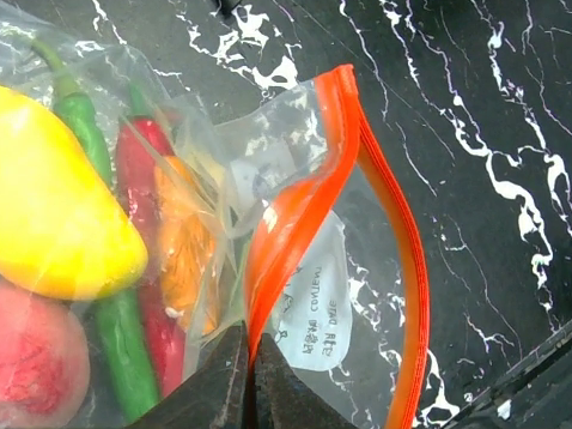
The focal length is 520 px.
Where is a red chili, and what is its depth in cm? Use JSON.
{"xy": [134, 161], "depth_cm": 26.1}
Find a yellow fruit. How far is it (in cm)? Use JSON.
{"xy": [0, 157], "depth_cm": 22.3}
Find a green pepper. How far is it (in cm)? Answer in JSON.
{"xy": [116, 310], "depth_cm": 24.2}
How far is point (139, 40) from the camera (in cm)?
28.2
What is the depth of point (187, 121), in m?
0.286
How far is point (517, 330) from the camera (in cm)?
35.0
